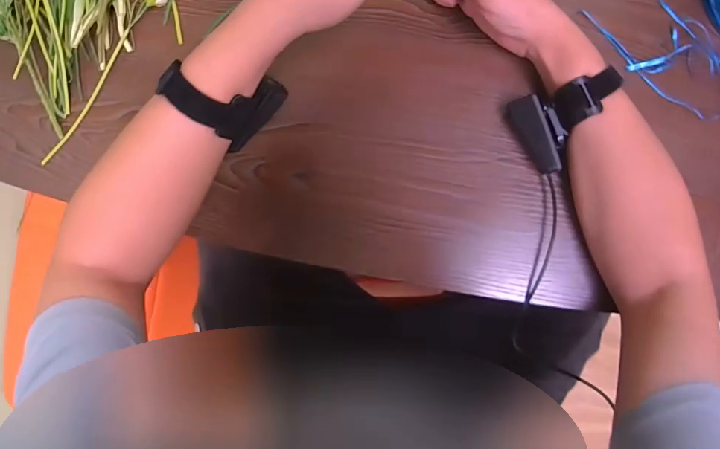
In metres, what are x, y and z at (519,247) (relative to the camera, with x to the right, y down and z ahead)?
(0.149, 0.024, 0.409)

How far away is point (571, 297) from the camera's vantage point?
0.41 metres

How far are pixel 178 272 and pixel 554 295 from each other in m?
0.73

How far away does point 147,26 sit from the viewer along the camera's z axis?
45.8cm

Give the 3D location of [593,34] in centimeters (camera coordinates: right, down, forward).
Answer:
(25.4, -18.2, 40.3)

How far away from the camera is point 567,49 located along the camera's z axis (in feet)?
1.12

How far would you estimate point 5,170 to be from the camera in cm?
48.3

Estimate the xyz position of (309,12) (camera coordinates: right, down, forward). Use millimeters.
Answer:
(-30, -140, 278)

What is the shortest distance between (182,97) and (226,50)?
46 mm

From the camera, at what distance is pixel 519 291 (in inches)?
16.00

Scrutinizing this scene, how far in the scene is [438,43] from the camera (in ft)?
1.41

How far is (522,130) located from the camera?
391 mm

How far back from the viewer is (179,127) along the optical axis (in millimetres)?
293

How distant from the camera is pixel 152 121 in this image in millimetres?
291
